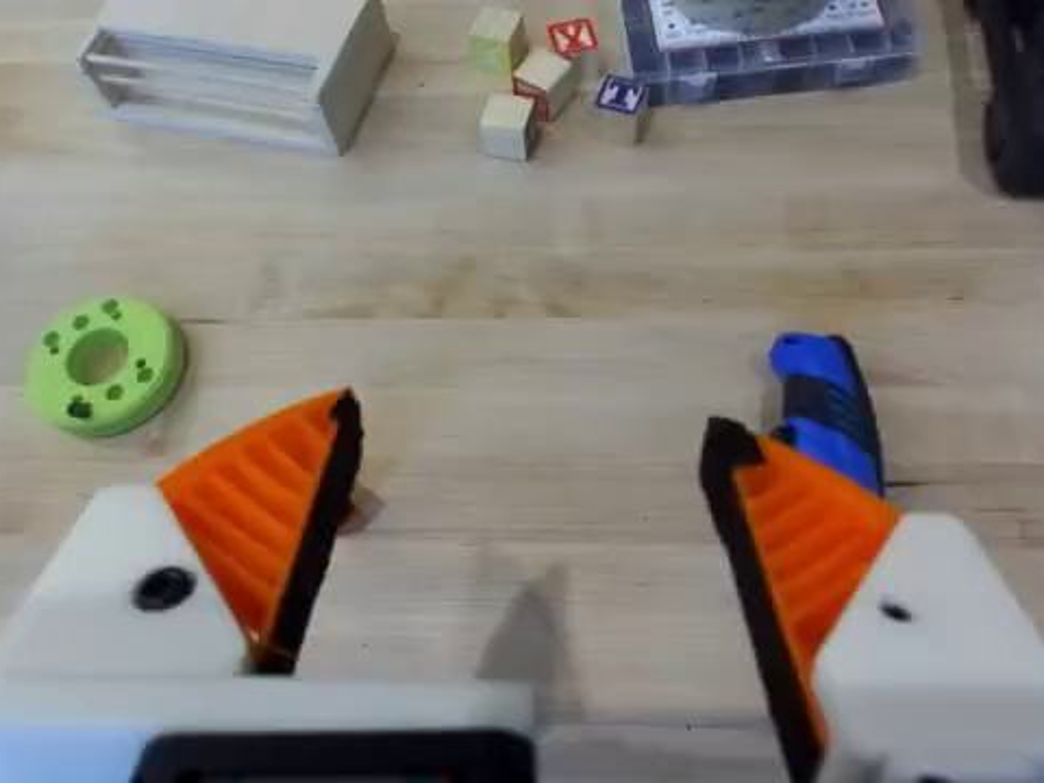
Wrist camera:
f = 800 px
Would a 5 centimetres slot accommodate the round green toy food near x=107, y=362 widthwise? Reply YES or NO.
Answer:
NO.
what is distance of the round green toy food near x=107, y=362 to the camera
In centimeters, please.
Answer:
48.6 centimetres.
